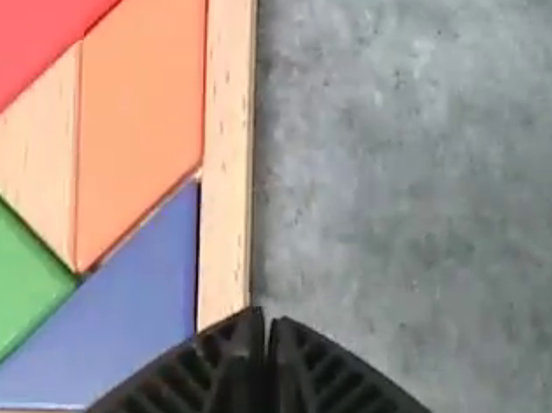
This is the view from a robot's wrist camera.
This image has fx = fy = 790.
[request] What's the z-distance of the spot at pixel [225, 13] from the camera?
[reply] 16.7 cm
[request] What's farther from the viewpoint: the spot at pixel [41, 272] or the spot at pixel [281, 324]?
[reply] the spot at pixel [41, 272]
[request] Q: distance between the spot at pixel [281, 324] and the spot at pixel [391, 161]?
[reply] 5.4 cm
